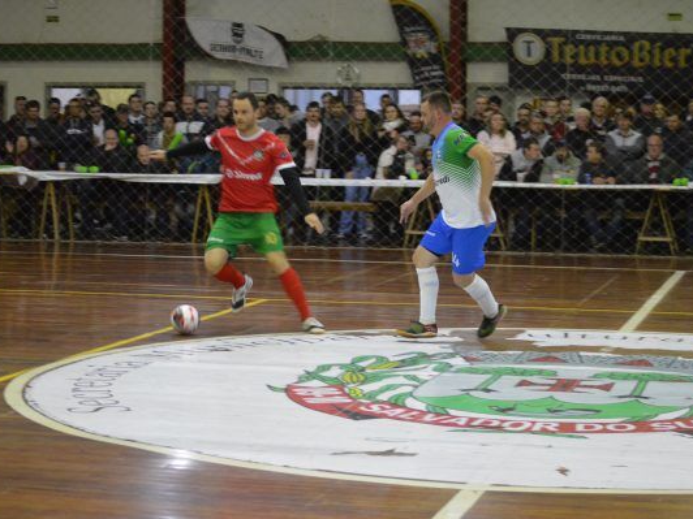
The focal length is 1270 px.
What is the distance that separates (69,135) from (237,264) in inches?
166

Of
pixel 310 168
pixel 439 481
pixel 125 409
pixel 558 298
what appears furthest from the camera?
pixel 310 168

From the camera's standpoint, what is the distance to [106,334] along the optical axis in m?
7.29

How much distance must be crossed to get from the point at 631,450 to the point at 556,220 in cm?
1037

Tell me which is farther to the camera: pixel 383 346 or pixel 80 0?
pixel 80 0

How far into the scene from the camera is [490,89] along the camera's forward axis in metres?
18.6

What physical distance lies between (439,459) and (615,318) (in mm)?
4443

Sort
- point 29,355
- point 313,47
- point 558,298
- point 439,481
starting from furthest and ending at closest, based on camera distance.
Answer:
point 313,47
point 558,298
point 29,355
point 439,481

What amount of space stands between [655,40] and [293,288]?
11.9m

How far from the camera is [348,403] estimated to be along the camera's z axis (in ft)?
16.8

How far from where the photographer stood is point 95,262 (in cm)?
1264

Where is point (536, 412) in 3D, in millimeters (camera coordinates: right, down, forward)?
(736, 597, 4915)

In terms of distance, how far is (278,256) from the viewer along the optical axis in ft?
25.1

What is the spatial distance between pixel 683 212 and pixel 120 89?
9.59 metres

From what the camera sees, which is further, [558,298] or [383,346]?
[558,298]

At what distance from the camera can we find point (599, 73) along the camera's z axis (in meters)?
18.1

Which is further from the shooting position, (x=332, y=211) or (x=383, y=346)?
(x=332, y=211)

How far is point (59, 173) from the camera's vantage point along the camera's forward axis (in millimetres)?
15249

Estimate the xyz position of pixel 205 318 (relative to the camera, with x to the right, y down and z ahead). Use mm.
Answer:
(-911, 378, 8168)

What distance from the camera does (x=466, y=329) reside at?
768 cm

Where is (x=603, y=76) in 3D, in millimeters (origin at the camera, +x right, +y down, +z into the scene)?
(3680, -2627, 18110)

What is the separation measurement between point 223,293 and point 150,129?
613cm

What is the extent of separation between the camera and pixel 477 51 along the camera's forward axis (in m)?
18.7
